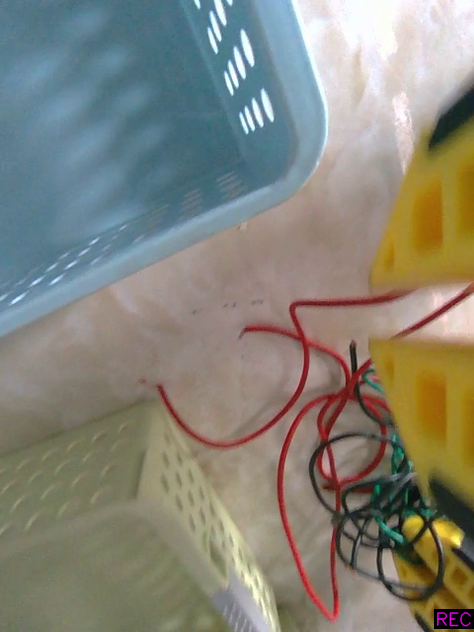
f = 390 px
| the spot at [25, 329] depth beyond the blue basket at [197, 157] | 0.028 meters. |
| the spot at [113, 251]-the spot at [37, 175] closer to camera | The spot at [113, 251]. |
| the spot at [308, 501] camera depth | 0.263 meters. |
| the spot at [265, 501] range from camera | 0.260 meters. |
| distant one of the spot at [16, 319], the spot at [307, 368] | The spot at [307, 368]. |
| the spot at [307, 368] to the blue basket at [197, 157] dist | 0.124 meters. |
